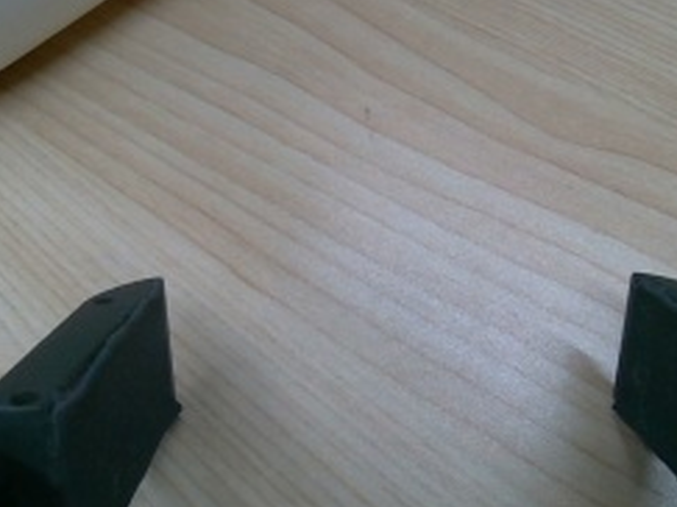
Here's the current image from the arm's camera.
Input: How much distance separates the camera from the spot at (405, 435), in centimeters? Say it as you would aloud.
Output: Ten centimetres.
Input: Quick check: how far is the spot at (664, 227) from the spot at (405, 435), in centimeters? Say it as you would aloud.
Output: Seven centimetres.
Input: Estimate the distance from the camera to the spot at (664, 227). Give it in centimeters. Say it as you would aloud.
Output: Twelve centimetres.
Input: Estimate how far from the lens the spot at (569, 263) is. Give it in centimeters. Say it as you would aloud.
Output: Twelve centimetres.
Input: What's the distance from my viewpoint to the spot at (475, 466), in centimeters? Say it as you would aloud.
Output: Ten centimetres.
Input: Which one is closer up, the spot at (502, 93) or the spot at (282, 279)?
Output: The spot at (282, 279).
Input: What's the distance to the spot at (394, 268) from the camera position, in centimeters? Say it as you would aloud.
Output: Twelve centimetres.
